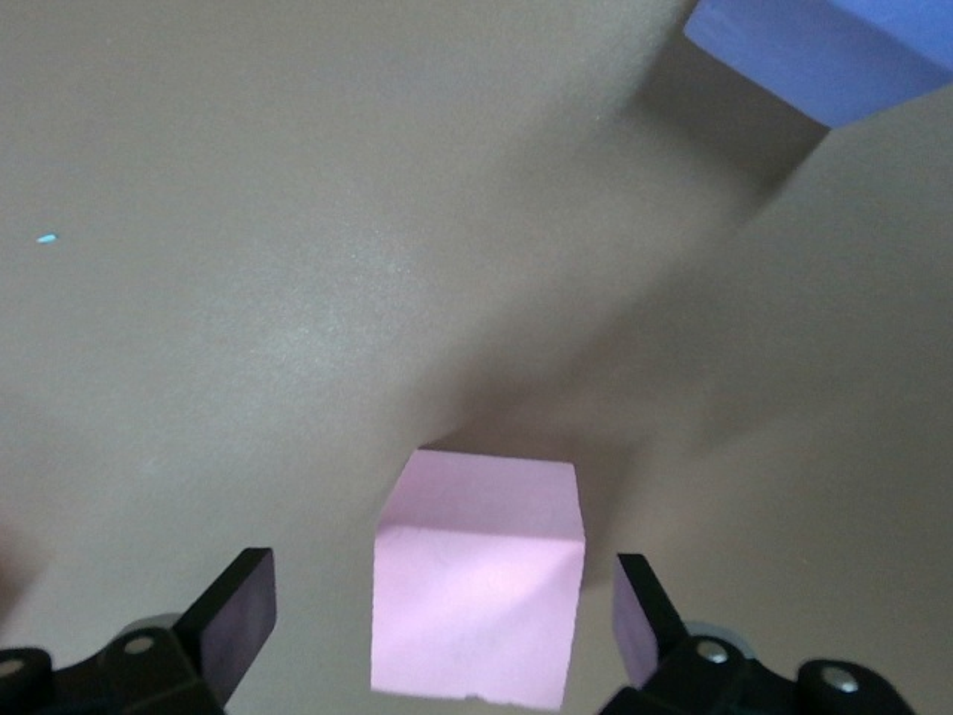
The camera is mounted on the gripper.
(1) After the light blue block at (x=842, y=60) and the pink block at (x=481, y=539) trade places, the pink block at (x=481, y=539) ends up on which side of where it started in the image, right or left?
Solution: Right
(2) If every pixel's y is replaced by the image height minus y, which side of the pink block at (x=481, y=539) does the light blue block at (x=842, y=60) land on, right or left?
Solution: Right
